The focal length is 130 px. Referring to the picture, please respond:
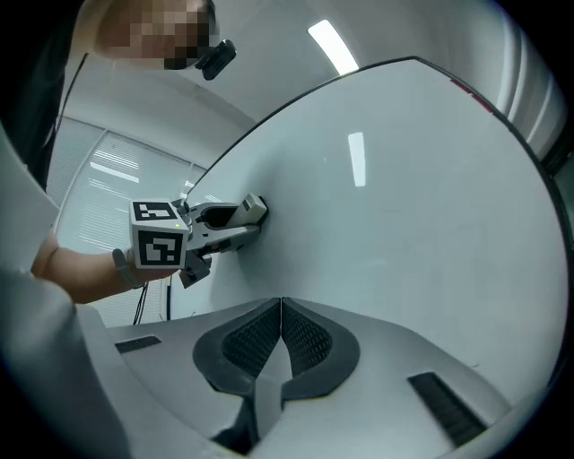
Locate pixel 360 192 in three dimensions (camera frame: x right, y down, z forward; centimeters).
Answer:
(9.2, -4.4, 15.2)

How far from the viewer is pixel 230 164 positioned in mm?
413

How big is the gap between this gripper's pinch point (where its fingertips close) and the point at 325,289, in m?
0.070

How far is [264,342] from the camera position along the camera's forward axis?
7.6 centimetres

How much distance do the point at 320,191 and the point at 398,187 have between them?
0.331 ft

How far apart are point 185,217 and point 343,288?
0.234 metres

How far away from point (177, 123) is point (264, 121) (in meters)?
1.642

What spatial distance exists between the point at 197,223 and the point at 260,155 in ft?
0.734

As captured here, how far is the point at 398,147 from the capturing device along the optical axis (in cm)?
13.0

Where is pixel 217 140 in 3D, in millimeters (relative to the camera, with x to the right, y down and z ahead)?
(-915, -1177, 1506)

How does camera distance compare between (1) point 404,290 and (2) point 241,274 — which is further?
(2) point 241,274

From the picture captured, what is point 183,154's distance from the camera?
114.0 centimetres

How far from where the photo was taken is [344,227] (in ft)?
0.506

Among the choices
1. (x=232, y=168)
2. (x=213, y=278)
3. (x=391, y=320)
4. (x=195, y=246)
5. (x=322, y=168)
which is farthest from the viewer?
(x=232, y=168)

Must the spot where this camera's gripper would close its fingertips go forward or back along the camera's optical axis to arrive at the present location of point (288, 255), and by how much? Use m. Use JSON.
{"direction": "forward", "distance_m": 0.085}

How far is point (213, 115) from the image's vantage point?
1438 mm

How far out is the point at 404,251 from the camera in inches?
4.30

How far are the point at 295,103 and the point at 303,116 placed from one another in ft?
0.321

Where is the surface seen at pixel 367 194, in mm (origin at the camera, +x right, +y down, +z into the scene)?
(98, -40, 146)

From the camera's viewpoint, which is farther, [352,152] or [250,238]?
[250,238]

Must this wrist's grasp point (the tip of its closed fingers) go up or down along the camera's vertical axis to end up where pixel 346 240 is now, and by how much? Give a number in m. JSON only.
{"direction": "up", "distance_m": 0.038}

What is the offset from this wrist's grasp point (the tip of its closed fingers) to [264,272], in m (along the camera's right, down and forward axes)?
(-0.028, 0.018, 0.103)

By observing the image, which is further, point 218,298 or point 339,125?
point 218,298

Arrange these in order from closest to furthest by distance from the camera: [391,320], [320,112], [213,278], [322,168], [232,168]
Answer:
1. [391,320]
2. [322,168]
3. [320,112]
4. [213,278]
5. [232,168]

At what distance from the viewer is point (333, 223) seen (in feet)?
0.537

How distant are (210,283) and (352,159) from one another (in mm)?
396

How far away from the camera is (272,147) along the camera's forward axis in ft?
0.956
